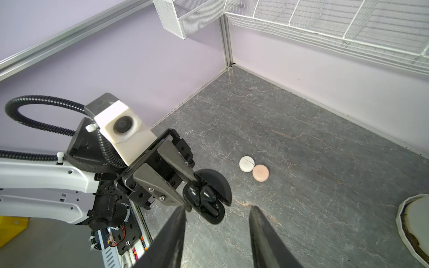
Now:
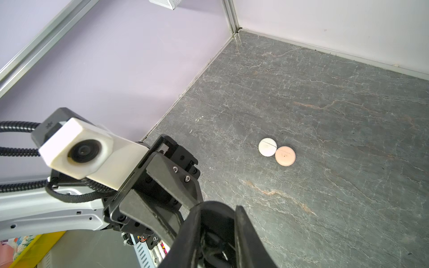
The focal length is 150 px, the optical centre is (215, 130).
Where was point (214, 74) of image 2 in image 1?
[207, 96]
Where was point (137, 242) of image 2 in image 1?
[106, 247]
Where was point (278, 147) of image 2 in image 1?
[255, 164]
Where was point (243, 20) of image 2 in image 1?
[237, 58]
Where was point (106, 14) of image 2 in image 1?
[124, 29]
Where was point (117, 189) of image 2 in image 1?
[128, 165]
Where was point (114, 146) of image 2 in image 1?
[140, 127]
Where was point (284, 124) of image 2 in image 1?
[262, 146]
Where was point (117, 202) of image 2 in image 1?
[130, 172]
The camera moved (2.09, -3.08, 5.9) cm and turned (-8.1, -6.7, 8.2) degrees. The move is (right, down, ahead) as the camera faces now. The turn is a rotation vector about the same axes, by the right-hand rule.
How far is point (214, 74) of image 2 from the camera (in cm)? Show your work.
In image 1: (207, 96)
Lens distortion: small, but non-square pixels can throw off triangulation
Depth by eye: about 64.4 cm
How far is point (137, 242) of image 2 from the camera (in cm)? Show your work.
In image 1: (106, 247)
Lens distortion: small, but non-square pixels can throw off triangulation
Depth by eye: about 47.1 cm
